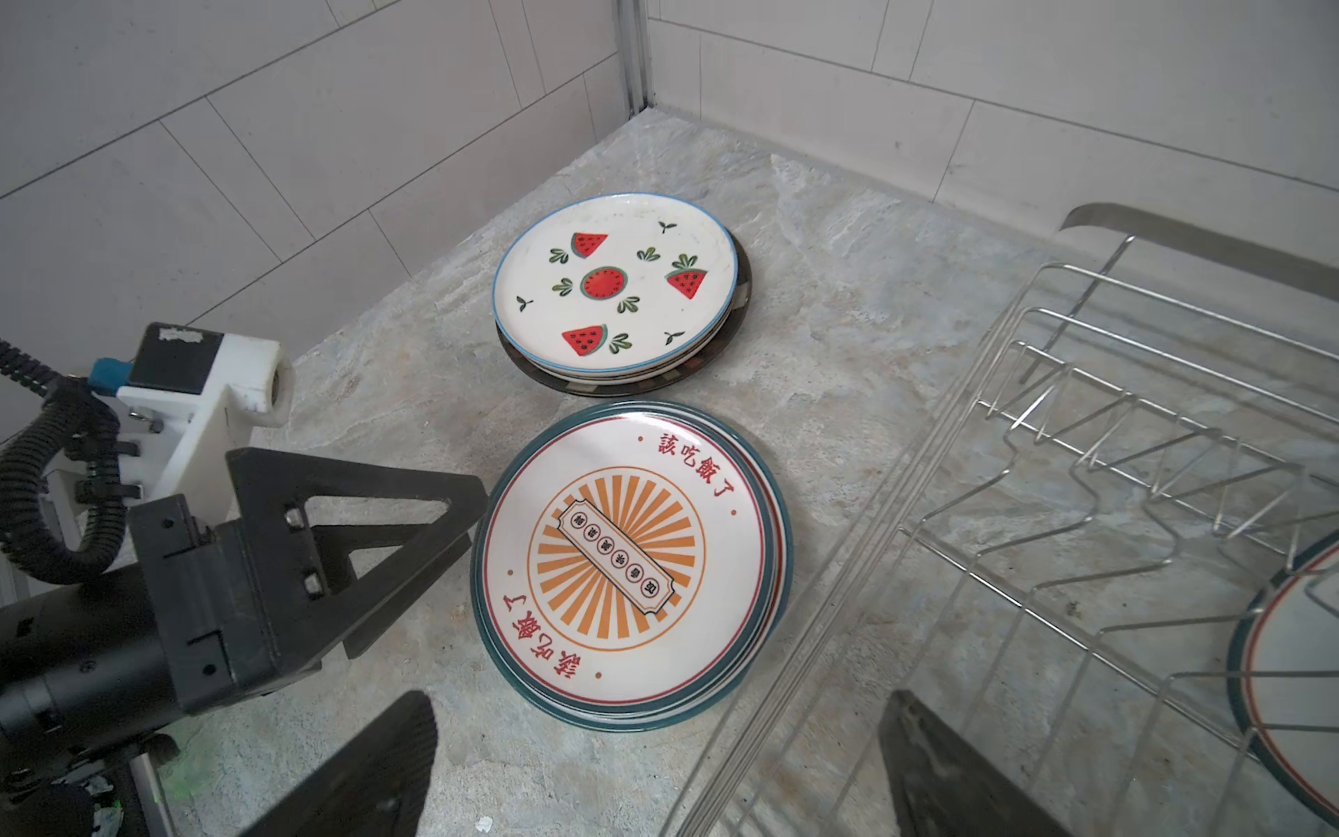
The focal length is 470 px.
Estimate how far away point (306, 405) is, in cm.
42.1
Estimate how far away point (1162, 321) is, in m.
0.36
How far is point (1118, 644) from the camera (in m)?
0.26
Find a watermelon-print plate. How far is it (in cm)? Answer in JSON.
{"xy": [616, 277], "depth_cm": 40.8}
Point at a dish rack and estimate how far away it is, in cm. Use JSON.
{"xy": [1113, 486], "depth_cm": 30.0}
